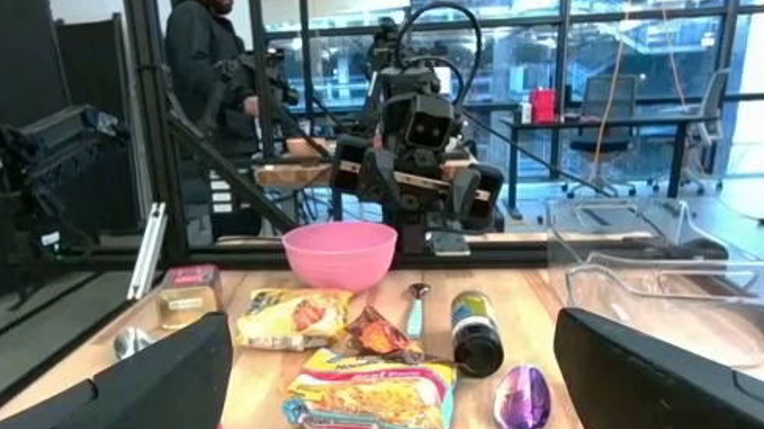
The longest measurement of the packet near (293, 320) is around 11.0 centimetres.
The scene depth at the packet near (293, 320) is 51.8 centimetres.
